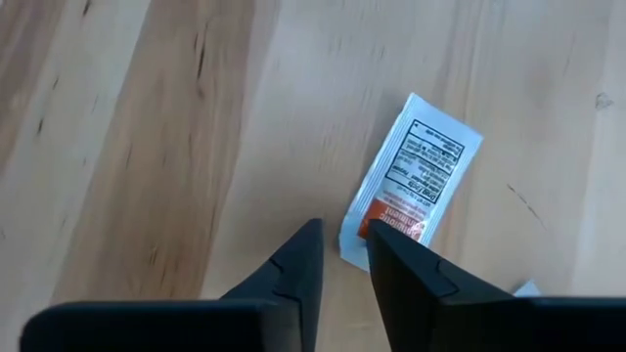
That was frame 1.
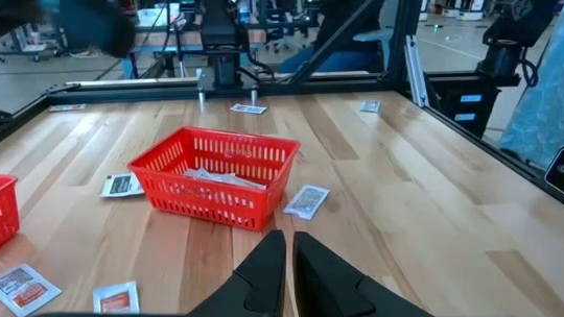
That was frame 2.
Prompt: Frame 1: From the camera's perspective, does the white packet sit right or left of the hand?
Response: Right

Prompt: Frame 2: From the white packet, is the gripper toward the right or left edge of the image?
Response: Right

